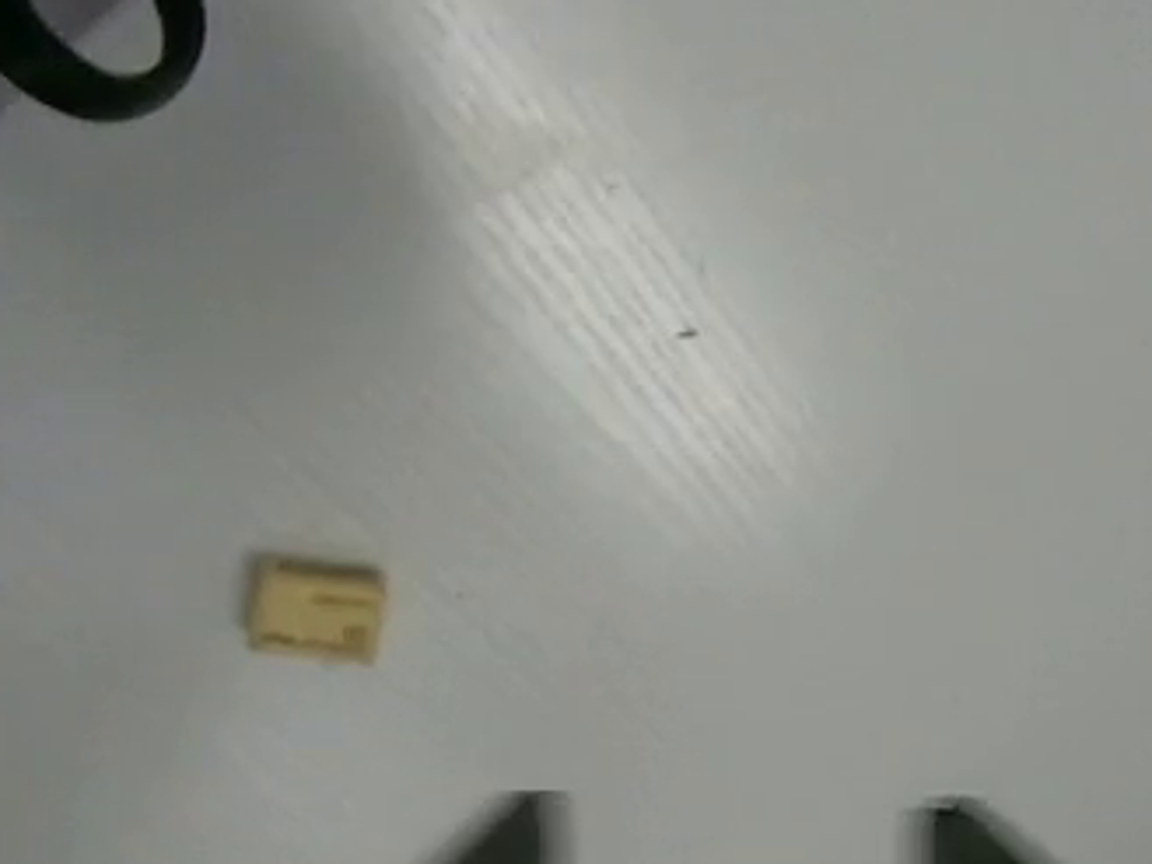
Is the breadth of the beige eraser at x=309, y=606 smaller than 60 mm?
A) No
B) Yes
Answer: B) Yes
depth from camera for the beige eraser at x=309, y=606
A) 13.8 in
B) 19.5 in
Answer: A) 13.8 in
